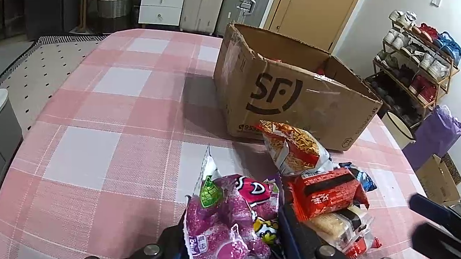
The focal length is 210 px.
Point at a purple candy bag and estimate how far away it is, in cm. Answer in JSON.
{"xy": [231, 225], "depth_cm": 9.2}
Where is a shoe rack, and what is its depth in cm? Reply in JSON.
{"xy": [381, 67], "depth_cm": 180.7}
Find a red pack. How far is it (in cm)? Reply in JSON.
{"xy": [329, 191], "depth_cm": 22.0}
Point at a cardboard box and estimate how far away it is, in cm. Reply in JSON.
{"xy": [265, 78], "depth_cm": 23.7}
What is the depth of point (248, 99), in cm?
25.7
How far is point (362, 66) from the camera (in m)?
2.451
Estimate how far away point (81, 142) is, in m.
0.226
